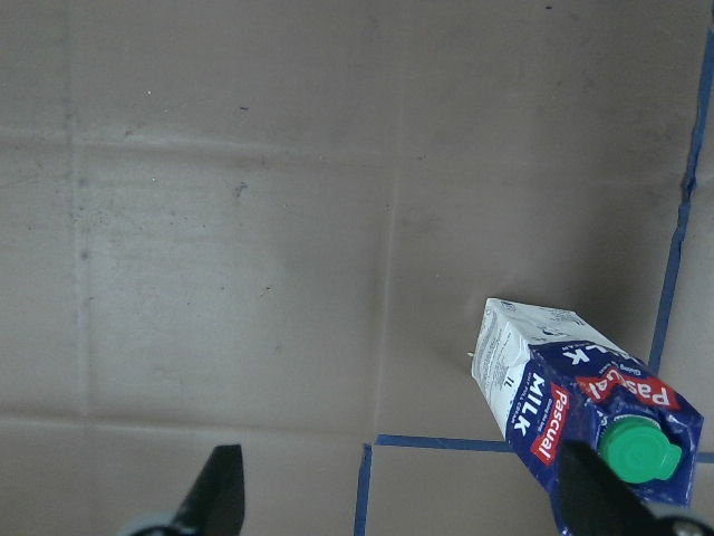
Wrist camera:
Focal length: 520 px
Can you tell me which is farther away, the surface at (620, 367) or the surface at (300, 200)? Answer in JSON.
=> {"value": "surface at (300, 200)"}
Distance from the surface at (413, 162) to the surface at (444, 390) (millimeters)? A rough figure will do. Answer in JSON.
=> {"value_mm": 194}
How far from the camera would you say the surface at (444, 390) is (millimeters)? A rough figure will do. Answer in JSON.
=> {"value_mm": 442}
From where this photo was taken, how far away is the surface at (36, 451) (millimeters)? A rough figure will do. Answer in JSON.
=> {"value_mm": 450}
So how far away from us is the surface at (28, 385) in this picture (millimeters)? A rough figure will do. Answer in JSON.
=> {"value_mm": 438}
